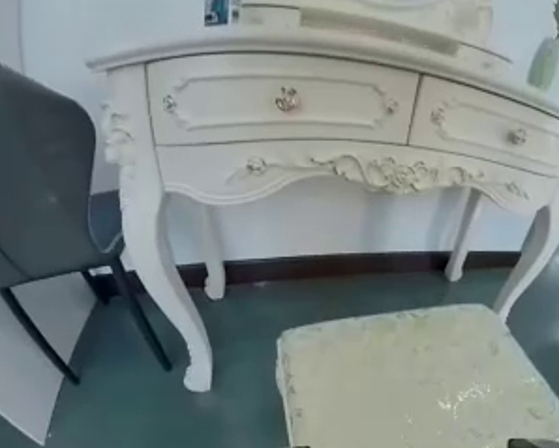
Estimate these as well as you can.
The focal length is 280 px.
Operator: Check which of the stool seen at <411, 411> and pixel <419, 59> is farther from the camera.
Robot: pixel <419, 59>
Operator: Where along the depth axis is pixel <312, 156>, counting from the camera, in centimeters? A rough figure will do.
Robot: 47
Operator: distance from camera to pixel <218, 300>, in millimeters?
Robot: 1045
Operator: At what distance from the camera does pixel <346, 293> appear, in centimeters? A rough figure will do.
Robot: 102
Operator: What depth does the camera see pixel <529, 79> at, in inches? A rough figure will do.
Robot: 18
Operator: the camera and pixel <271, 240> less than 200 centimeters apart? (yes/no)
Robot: Yes.
